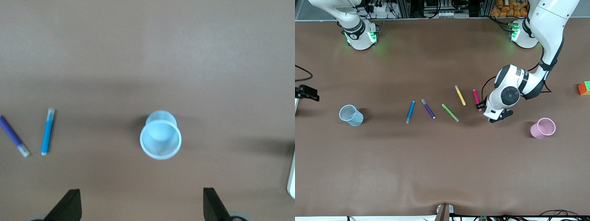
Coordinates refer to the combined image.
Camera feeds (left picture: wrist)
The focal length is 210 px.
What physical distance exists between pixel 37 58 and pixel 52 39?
0.06 m

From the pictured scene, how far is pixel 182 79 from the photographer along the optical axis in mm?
513

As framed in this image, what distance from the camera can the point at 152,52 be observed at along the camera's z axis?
19.95 inches

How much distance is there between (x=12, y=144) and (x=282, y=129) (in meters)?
0.73

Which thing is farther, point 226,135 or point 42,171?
point 42,171

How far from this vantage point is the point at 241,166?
547 mm

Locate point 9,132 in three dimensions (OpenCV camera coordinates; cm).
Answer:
(-37.5, 6.1, 57.7)

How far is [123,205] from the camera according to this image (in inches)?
23.86

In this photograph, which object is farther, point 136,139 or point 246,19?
point 136,139

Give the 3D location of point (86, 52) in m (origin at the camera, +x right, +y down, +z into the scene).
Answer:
(-0.151, -0.142, 0.522)

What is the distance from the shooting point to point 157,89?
1.720ft

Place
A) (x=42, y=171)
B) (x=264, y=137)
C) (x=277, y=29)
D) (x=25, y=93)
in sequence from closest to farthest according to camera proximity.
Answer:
(x=277, y=29), (x=264, y=137), (x=25, y=93), (x=42, y=171)

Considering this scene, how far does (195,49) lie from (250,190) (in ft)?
1.35

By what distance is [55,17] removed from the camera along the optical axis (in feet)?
1.68

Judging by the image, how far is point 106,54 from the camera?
20.40 inches

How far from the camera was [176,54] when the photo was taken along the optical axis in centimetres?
50.2

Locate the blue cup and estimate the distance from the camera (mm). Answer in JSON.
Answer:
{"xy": [160, 136], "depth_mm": 540}

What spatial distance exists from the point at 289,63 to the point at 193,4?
26.7cm
